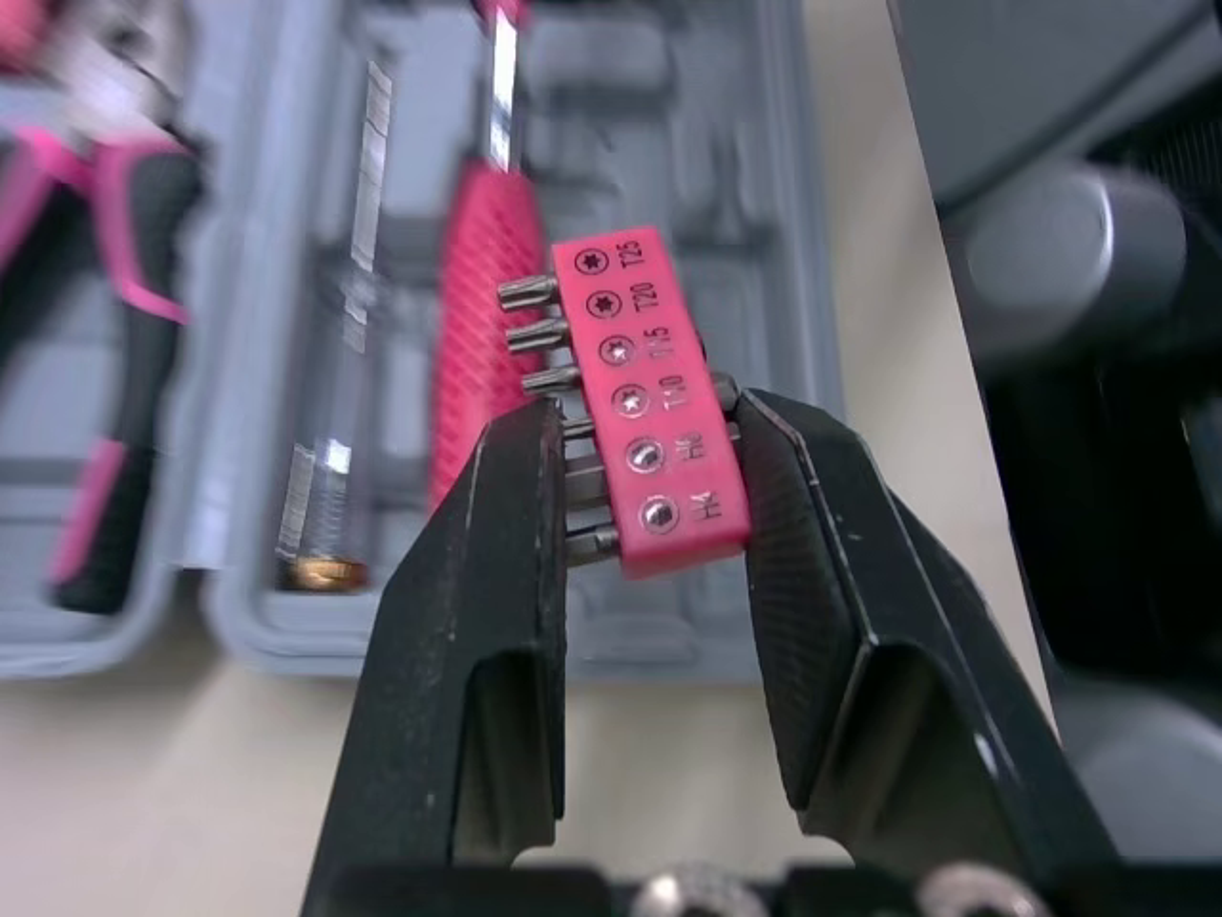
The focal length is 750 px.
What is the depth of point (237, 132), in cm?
19.4
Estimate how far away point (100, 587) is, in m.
0.148
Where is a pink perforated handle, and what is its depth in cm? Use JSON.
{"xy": [676, 491], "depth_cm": 8.9}
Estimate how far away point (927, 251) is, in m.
0.203
